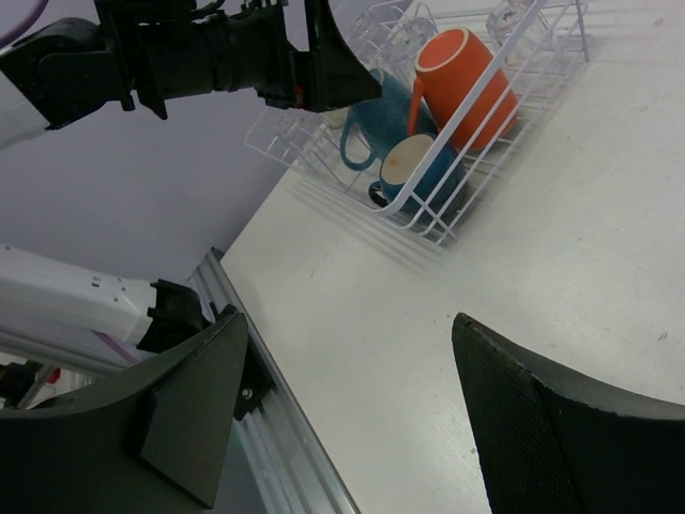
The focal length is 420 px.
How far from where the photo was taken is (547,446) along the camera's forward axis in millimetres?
78

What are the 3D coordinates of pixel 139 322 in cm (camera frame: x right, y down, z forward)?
(-23.9, 6.7, 47.2)

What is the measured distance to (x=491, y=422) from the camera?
109 millimetres

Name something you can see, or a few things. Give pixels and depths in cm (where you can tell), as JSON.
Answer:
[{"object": "orange mug", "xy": [462, 75], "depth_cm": 38.6}, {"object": "rack", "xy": [287, 150]}, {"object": "bare table", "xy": [446, 319]}, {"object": "metal rail", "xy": [267, 427], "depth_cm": 48.4}]

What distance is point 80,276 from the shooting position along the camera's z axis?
1.469 feet

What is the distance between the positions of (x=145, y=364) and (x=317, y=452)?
36.3 cm

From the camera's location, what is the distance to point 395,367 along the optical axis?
1.365 feet

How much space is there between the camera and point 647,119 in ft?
1.176

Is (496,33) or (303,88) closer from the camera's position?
(303,88)

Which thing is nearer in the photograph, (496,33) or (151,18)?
(151,18)

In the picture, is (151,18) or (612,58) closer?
(151,18)

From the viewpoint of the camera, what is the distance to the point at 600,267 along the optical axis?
0.329 m

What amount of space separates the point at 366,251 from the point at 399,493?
27.0 cm

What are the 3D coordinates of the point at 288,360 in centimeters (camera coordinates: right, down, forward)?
(-7.8, 12.1, 52.7)

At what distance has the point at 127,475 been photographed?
7.0 centimetres

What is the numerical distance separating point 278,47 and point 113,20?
0.123 meters

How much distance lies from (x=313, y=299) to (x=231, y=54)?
306 mm

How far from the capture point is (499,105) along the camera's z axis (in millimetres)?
407
